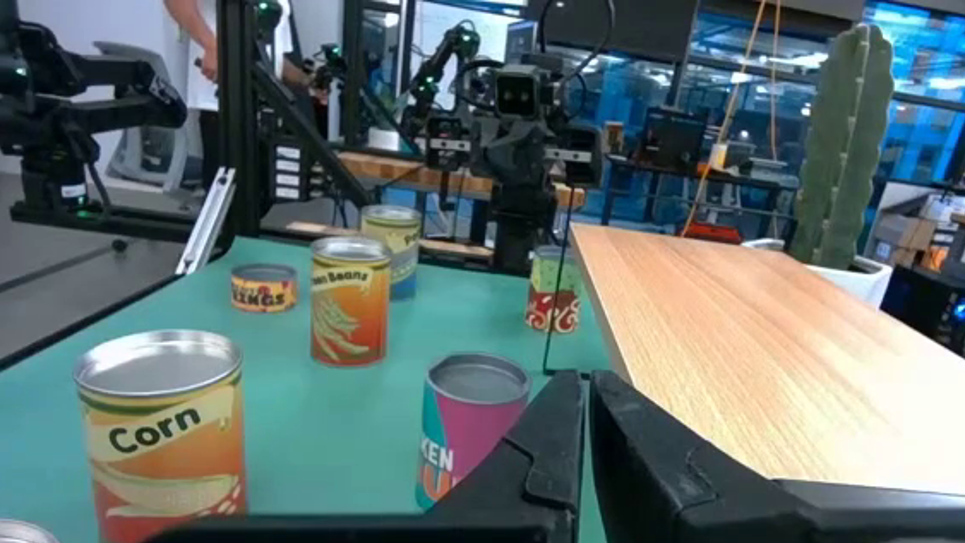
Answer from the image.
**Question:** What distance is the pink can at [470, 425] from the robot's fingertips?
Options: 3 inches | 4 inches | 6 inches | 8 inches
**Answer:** 8 inches

